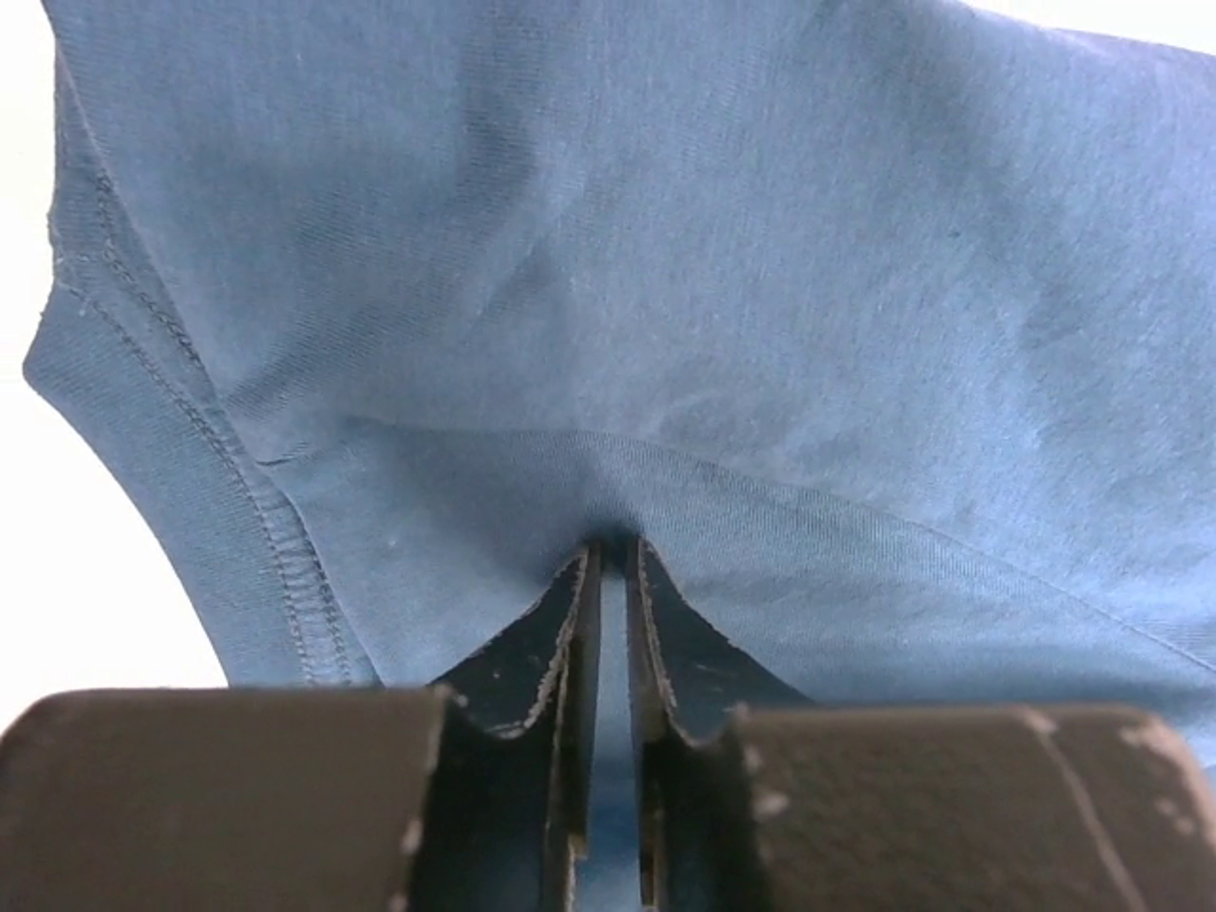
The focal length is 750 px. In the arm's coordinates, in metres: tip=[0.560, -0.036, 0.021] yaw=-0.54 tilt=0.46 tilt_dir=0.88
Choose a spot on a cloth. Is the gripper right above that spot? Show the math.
Cloth: at (821, 295)
Where the gripper would land: (609, 545)
Offset right in the picture ≈ 0.036 m
Offset up in the picture ≈ 0.051 m
Picture right, in the arm's axes = (cos(yaw), sin(yaw)) = (cos(-0.54), sin(-0.54)) = (0.858, -0.514)
Picture up, in the arm's axes = (-sin(yaw), cos(yaw)) = (0.514, 0.858)
Move = offset right × picture right + offset up × picture up = 0.036 × (0.858, -0.514) + 0.051 × (0.514, 0.858) = (0.057, 0.025) m
New position = tip + move = (0.560, -0.036) + (0.057, 0.025) = (0.617, -0.011) m
Length of the move = √(0.057² + 0.025²) = 0.062 m
Lined up (within 0.02 m)? 0.062 ≥ 0.02, so no
